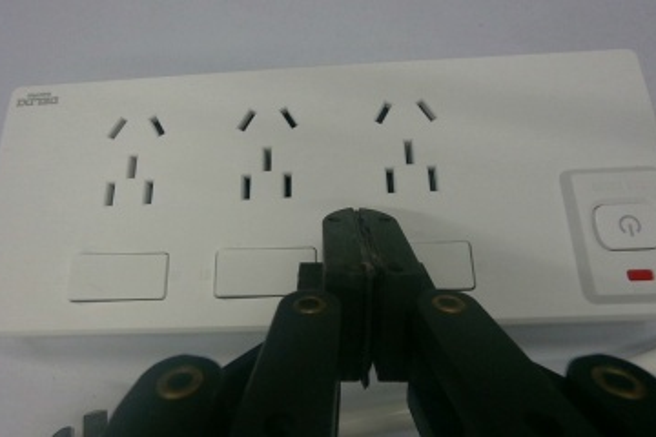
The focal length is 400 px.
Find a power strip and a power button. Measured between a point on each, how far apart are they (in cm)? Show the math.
Power strip: at (174, 177), depth ≈ 12.5 cm
Power button: at (629, 224), depth ≈ 10.9 cm
Difference in the image plane ≈ 13.3 cm
Depth difference = 12.5 - 10.9 = 1.6 cm
Distance = √(difference in the image plane² + depth difference²) = √(13.3² + 1.6²) = 13.4 cm
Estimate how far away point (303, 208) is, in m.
0.12
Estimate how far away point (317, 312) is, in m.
0.07
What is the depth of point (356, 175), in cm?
12.1
